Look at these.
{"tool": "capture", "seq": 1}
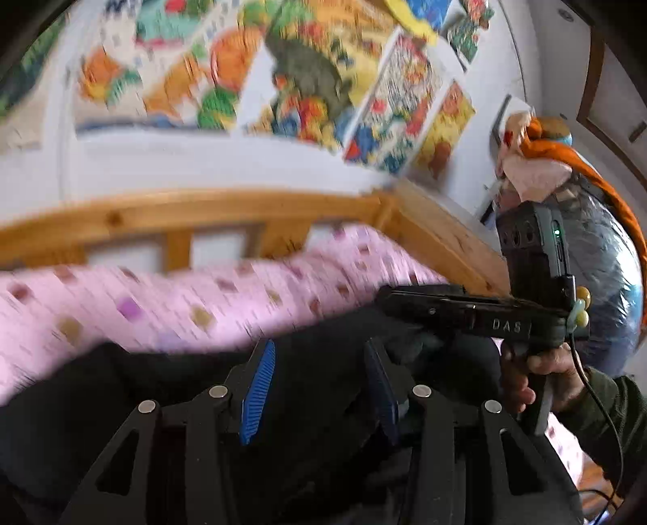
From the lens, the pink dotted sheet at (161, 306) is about 15.2 centimetres away.
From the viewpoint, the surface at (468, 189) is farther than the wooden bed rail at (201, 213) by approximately 73.0 centimetres.
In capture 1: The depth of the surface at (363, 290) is 30.9 centimetres.
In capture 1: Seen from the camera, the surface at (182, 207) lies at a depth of 31.1 centimetres.
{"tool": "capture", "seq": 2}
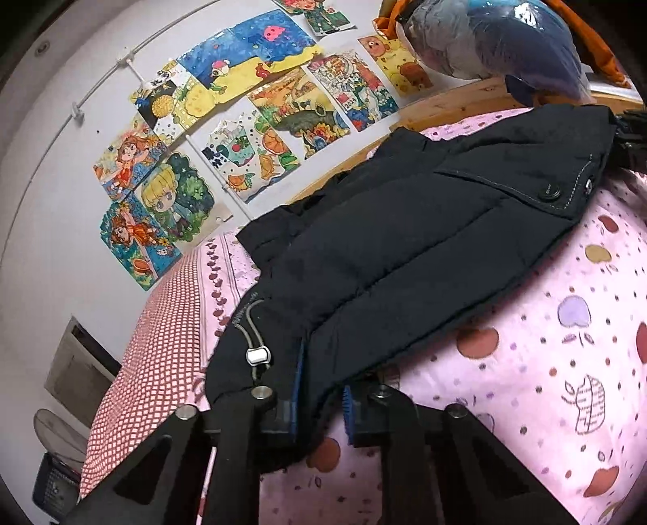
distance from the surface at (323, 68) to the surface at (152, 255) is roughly 102.3 centimetres
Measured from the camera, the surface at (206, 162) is 77.4 centimetres away.
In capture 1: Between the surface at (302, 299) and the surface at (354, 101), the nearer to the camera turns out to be the surface at (302, 299).
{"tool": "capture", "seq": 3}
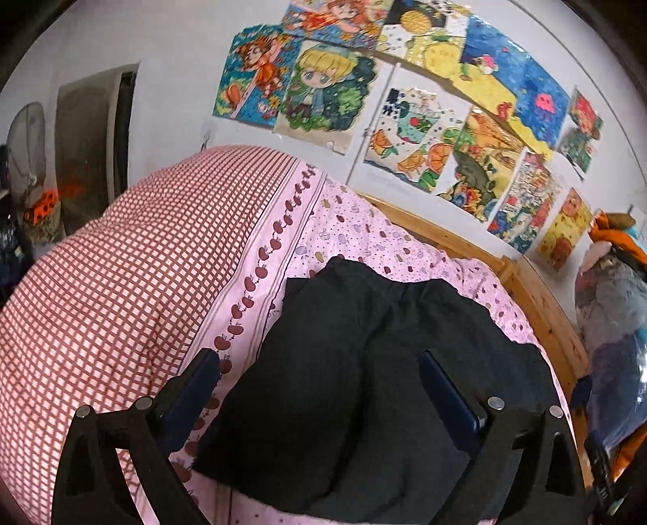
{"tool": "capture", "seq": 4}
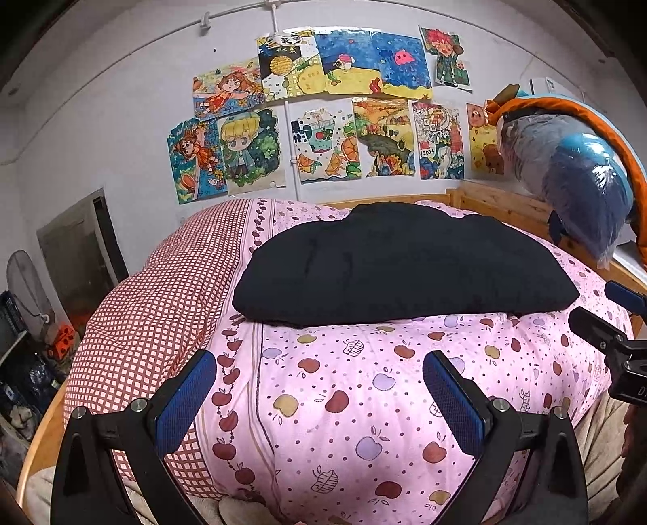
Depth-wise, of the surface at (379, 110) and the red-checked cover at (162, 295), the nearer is the red-checked cover at (162, 295).
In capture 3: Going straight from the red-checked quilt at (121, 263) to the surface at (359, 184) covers 73.6 centimetres.
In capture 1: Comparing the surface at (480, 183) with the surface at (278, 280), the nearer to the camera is the surface at (278, 280).
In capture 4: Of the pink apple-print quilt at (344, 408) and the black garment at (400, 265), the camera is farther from the black garment.
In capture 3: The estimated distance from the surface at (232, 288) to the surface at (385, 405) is 21.8 centimetres.
